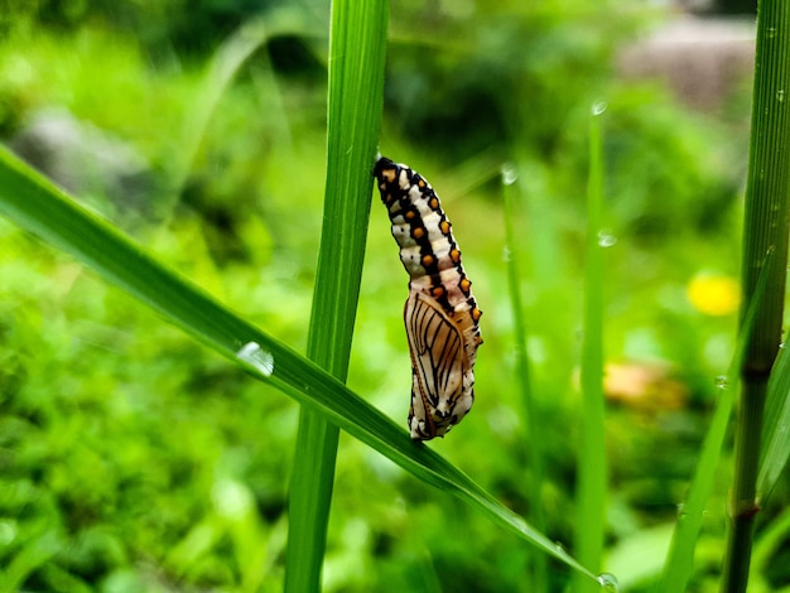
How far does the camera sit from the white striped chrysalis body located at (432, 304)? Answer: 0.09m
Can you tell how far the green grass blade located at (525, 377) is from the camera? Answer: 0.09m
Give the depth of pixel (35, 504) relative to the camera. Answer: 0.12m
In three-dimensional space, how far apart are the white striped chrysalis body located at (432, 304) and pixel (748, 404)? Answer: 0.03m
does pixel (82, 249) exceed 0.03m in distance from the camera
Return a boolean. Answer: True
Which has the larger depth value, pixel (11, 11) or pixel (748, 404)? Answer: Pixel (11, 11)
